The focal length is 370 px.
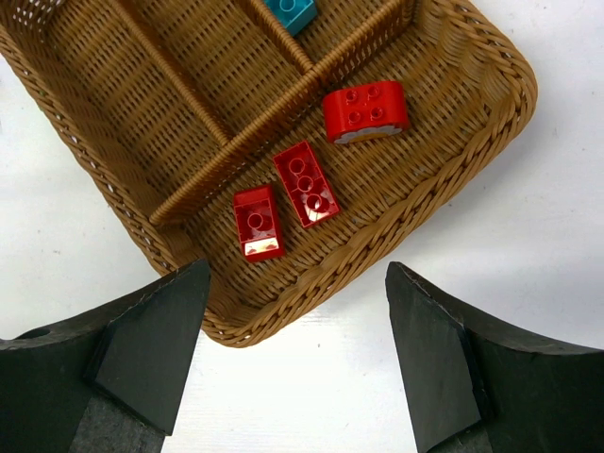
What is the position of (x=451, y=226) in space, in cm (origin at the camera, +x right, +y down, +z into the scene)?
(11.6, 0.2, 30.3)

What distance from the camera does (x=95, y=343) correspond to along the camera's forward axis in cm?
7.3

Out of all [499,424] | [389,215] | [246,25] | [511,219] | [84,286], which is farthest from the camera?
[84,286]

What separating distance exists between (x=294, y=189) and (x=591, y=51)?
25.4 cm

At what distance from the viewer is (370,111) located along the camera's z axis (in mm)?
265

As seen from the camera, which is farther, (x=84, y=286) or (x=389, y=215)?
(x=84, y=286)

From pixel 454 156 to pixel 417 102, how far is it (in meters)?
0.053

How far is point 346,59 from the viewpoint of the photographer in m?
0.282

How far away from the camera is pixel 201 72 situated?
1.105 ft

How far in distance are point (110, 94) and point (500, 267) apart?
382 millimetres

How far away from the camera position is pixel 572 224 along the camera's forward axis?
286mm

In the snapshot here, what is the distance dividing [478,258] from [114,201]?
29.5 centimetres

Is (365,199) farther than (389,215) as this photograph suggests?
Yes

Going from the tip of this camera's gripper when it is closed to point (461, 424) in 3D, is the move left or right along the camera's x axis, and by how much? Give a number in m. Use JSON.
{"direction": "right", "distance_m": 0.036}

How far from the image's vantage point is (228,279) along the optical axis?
0.328 metres

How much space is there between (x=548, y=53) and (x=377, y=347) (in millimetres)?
275

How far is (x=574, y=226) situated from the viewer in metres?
0.285

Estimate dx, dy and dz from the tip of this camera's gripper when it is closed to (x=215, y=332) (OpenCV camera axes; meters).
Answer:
(-0.065, 0.063, 0.128)

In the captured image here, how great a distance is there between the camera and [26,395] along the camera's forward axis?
0.185 feet

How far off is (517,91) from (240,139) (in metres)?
0.190

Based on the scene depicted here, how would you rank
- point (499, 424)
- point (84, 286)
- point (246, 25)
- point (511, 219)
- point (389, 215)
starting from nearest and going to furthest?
point (499, 424) < point (389, 215) < point (511, 219) < point (246, 25) < point (84, 286)

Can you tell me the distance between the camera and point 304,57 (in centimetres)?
26.6

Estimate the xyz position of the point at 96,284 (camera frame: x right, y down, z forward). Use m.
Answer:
(-0.213, 0.060, 0.368)

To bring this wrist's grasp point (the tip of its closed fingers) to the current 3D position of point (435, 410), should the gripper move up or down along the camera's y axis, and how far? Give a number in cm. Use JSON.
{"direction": "down", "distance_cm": 2.7}

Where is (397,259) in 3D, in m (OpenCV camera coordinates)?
(0.074, 0.029, 0.311)

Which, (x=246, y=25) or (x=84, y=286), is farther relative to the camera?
(x=84, y=286)

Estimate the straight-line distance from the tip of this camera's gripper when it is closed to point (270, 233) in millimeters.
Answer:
157
